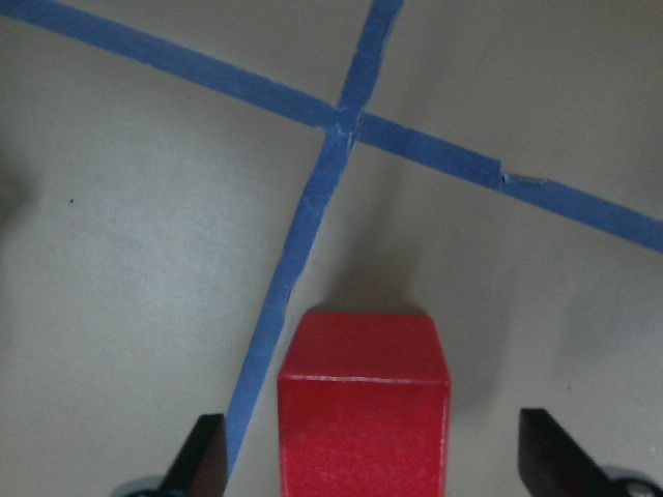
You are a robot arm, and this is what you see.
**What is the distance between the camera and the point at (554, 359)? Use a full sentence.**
Relative to the camera, the point at (554, 359) sits at a depth of 0.178 m.

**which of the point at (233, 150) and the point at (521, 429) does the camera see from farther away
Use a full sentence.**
Of the point at (233, 150) and the point at (521, 429), the one farther from the camera is the point at (233, 150).

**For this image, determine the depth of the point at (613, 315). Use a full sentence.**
The distance from the camera to the point at (613, 315) is 0.172 m.

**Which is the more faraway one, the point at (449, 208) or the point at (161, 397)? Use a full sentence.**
Depth comparison of the point at (449, 208) and the point at (161, 397): the farther is the point at (161, 397).

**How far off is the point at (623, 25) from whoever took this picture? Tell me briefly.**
The point at (623, 25) sits 0.149 m from the camera.

